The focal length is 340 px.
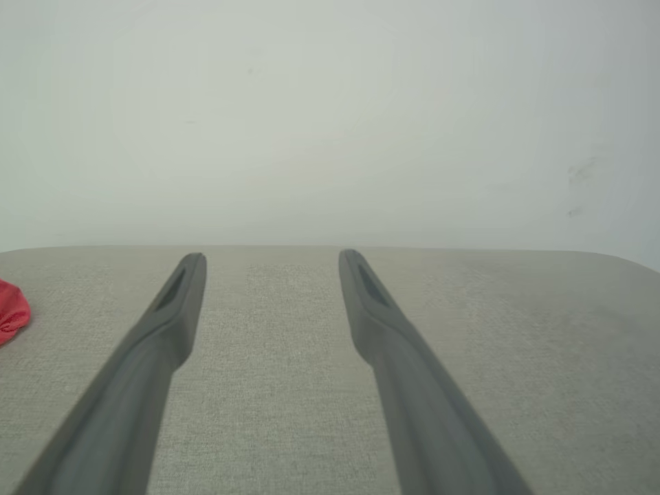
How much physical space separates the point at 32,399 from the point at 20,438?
0.03 m

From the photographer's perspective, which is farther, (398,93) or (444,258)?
(398,93)

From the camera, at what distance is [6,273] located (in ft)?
1.19

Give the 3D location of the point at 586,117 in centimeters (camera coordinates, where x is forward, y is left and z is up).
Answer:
(72.3, -52.1, 26.4)

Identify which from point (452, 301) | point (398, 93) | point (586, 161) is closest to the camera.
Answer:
point (452, 301)

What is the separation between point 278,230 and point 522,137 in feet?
1.74

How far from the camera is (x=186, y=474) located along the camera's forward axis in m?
0.20

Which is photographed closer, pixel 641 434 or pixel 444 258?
pixel 641 434

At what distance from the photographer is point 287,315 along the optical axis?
34.5 cm

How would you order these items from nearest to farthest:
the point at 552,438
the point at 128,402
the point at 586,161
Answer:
the point at 128,402
the point at 552,438
the point at 586,161

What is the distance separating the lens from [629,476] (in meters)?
0.25

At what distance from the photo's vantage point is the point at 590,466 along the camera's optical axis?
24.9 centimetres

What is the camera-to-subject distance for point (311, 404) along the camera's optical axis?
0.847 feet

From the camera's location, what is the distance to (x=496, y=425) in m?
0.27

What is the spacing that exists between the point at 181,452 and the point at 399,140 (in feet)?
2.00

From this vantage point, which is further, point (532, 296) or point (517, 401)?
point (532, 296)

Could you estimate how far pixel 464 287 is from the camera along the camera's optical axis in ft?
1.46

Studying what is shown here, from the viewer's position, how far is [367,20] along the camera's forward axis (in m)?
0.56

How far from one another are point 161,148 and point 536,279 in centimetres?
63.6

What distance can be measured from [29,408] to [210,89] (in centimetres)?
51.9

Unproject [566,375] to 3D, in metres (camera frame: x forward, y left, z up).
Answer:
(0.324, -0.211, -0.114)

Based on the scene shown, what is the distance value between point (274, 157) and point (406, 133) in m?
0.26

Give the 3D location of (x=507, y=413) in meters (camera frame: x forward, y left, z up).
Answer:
(0.278, -0.137, -0.129)
